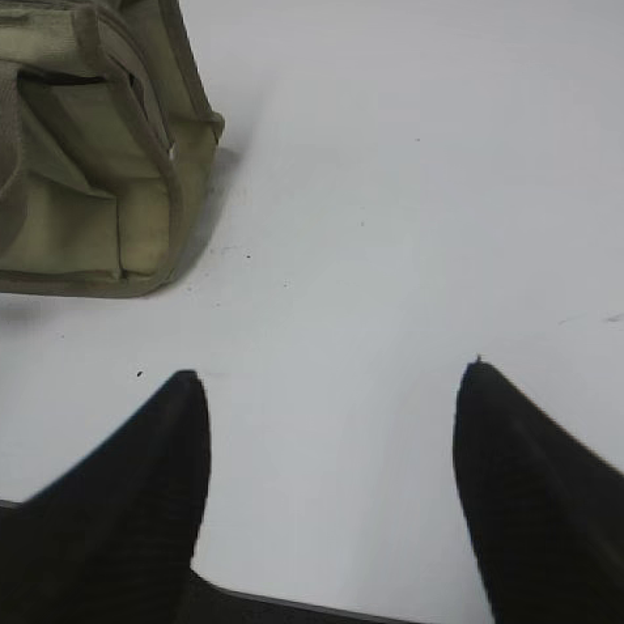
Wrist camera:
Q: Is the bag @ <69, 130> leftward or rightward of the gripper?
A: left
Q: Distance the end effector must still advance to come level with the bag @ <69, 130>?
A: 25.8 centimetres
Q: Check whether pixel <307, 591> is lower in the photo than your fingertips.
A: yes
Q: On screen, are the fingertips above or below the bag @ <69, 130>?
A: below
